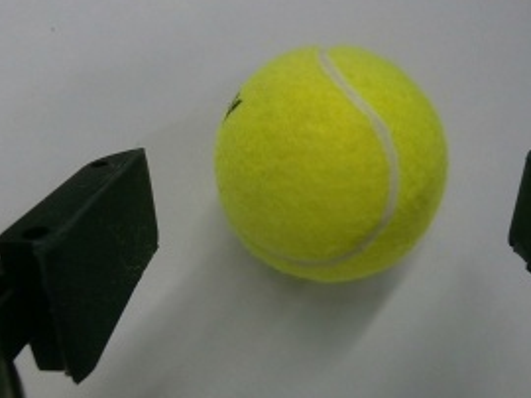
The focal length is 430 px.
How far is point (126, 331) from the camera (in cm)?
12.8
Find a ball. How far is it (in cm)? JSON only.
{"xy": [331, 166], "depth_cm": 9.4}
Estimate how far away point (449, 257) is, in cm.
15.6
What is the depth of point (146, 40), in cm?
17.7
